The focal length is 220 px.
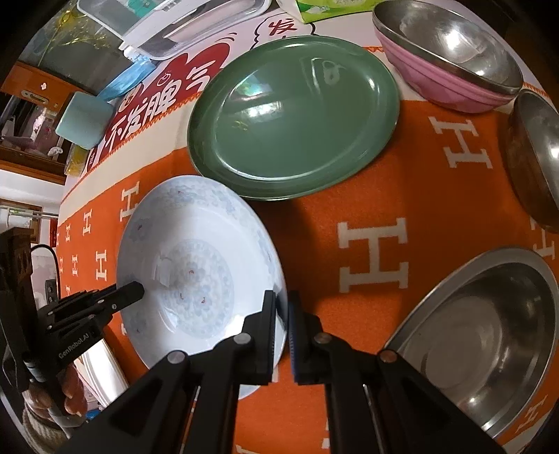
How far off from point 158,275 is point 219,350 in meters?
0.137

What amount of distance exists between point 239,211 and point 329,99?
11.3 centimetres

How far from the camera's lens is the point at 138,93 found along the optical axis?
0.269 m

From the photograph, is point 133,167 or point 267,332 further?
point 133,167

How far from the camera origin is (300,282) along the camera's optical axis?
0.463ft

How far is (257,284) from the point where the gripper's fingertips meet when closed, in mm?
20

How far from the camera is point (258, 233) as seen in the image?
124 mm

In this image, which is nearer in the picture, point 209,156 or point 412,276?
point 412,276

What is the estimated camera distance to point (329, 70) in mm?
137

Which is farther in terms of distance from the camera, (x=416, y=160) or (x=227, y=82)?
(x=227, y=82)

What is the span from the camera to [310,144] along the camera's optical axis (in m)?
0.143

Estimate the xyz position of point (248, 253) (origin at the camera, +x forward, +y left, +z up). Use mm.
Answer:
(141, 21, -8)

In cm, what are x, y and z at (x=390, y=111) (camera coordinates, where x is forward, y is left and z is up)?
(11.2, -7.5, 8.8)

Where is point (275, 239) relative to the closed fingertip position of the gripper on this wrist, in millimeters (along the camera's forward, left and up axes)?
(20, 5, 37)

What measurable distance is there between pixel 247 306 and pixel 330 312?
0.185ft

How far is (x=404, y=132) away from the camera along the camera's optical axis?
12.4 centimetres

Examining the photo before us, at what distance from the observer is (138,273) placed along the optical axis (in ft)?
0.570

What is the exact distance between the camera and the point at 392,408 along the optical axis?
0.136 ft

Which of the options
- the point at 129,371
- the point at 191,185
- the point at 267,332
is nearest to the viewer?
the point at 267,332

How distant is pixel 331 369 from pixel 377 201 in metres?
0.107

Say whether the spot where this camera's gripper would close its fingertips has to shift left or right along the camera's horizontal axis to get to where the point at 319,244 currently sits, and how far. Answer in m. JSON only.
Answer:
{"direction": "right", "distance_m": 0.024}

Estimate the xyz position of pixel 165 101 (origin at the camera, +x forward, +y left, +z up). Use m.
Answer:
(0.223, 0.162, 0.196)

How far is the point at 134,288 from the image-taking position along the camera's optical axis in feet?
0.534

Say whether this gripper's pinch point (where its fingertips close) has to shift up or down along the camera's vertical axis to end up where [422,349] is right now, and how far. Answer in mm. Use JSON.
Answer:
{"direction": "down", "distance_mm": 34}

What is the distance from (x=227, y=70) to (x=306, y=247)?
0.628 ft

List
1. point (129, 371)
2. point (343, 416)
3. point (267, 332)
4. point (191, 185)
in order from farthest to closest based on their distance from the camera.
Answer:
point (129, 371)
point (191, 185)
point (267, 332)
point (343, 416)
